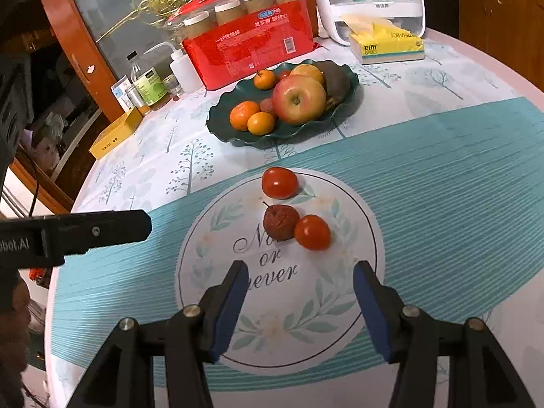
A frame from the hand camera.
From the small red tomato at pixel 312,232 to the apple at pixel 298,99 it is 0.166 metres.
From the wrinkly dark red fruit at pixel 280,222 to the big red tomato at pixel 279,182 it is 0.045 metres.
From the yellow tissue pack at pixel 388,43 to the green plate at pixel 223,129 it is 0.339 metres.
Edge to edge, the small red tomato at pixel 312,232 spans 0.030 metres.
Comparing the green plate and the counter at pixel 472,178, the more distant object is the green plate.
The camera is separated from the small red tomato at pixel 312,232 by 0.182 metres.
